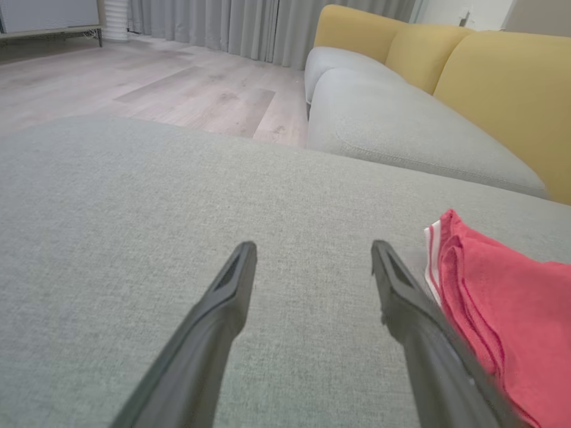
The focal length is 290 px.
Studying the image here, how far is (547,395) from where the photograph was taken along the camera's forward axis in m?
0.14

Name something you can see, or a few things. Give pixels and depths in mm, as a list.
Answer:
- yellow backrest (556, 107): 705 mm

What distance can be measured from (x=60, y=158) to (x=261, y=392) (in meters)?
0.30

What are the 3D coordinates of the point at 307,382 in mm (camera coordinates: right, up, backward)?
(12, -91, -152)

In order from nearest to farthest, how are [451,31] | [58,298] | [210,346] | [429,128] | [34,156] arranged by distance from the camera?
1. [210,346]
2. [58,298]
3. [34,156]
4. [429,128]
5. [451,31]

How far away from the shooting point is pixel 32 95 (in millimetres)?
1419

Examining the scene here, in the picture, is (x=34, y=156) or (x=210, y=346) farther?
(x=34, y=156)

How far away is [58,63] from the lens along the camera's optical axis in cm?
190.5

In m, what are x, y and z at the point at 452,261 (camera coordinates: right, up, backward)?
(0.120, -0.034, -0.197)

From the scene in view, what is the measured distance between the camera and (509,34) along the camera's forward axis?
1.07m

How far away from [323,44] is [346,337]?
9.590 feet

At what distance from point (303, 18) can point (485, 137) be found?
10.093ft

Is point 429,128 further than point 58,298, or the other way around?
point 429,128

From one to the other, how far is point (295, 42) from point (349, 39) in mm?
991

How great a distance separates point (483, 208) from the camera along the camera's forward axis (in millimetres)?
337

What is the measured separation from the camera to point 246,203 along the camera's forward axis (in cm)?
27.0

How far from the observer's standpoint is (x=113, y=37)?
8.981 ft

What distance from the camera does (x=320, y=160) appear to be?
394mm
